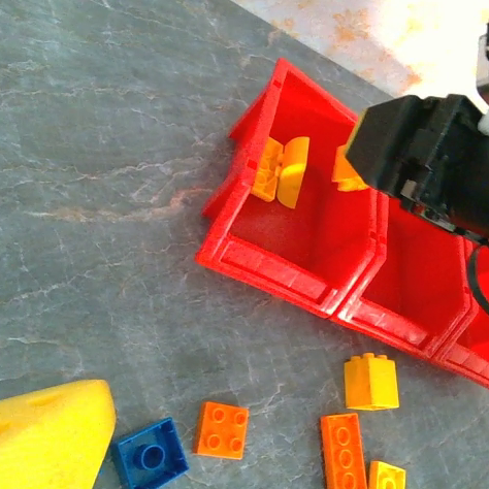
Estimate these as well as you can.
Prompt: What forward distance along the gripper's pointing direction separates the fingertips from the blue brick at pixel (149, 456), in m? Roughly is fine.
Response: 0.08 meters

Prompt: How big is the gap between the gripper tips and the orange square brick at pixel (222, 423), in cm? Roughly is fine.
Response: 20 centimeters

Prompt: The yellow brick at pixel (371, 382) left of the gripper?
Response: No

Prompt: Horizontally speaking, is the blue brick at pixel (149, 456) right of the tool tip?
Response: No

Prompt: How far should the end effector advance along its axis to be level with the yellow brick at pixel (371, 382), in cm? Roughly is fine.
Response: 18 centimeters

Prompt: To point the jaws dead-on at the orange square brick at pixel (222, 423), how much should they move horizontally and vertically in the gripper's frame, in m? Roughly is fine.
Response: Left: 0.06 meters, then down: 0.15 meters

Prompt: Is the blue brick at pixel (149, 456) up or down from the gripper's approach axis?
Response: Down

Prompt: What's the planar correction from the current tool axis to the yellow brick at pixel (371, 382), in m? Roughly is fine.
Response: Right: 0.05 meters, then down: 0.17 meters

